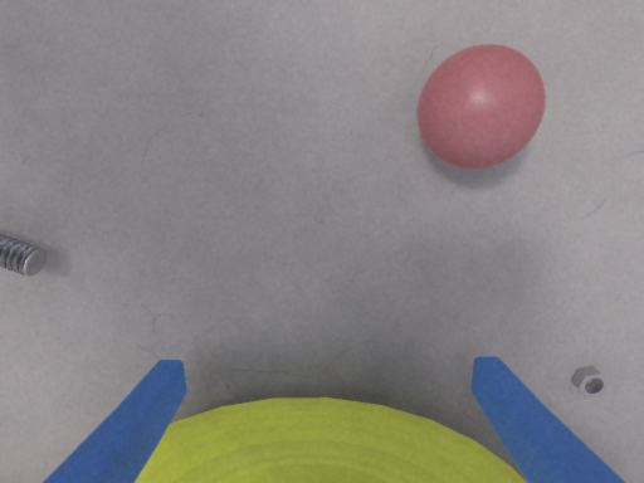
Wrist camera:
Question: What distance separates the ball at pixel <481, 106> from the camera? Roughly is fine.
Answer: 86 mm.

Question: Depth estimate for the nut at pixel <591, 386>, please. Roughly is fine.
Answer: 140 mm.

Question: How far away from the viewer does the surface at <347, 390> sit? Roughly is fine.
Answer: 144 mm.

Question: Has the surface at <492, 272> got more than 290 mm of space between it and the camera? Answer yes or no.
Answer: No.

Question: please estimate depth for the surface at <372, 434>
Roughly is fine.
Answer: 132 mm.

